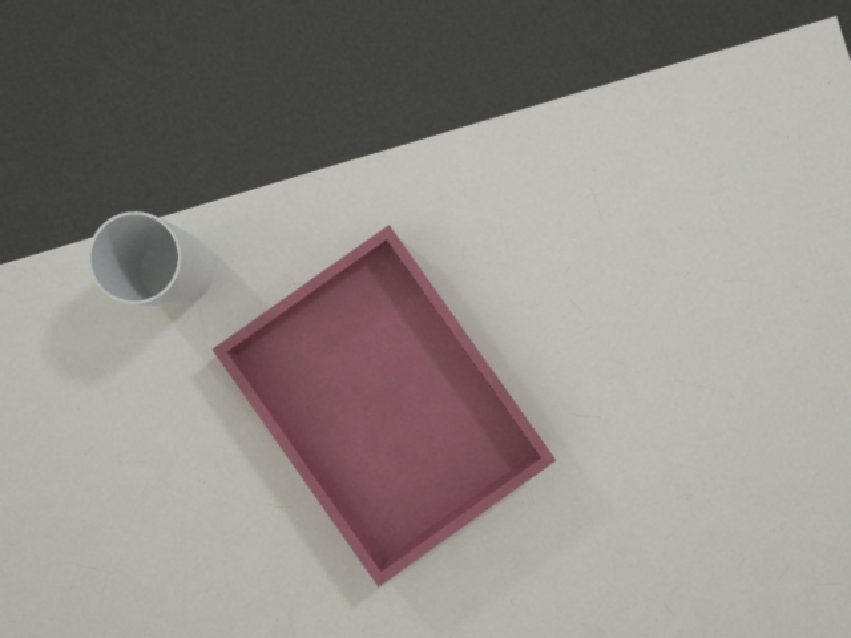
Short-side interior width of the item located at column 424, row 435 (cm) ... 13.4
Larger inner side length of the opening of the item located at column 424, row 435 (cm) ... 18.3
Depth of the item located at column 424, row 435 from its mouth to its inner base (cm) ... 2.5
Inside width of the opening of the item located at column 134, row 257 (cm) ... 5.4
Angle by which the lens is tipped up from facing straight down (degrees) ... 1
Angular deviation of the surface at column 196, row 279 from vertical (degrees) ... 1
